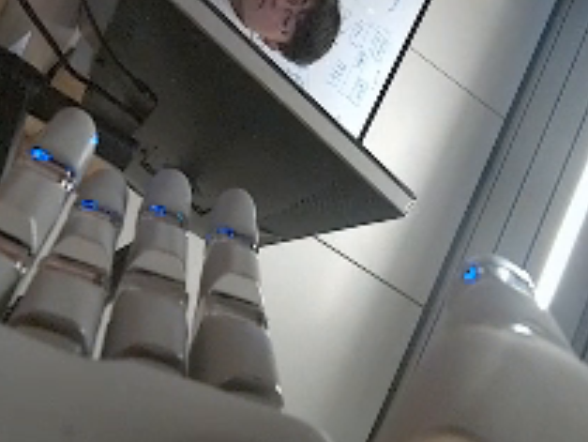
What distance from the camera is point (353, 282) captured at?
2.568 meters

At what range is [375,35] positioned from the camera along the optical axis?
94.31 inches

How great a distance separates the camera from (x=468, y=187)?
279.0 centimetres

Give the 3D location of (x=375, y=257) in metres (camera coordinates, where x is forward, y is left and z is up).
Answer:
(2.630, -0.339, -0.141)

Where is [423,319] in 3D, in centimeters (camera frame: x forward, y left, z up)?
(264.7, -54.0, -38.2)

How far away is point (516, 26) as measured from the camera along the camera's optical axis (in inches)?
113.92

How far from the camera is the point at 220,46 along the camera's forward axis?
61.5 cm

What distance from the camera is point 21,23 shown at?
66.5cm

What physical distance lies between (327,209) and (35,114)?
34.2cm

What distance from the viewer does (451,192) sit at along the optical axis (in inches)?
108.58

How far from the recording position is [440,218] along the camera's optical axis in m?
2.736

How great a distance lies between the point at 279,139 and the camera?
685 mm

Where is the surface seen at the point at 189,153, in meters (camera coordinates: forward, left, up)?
(0.812, 0.138, 0.082)
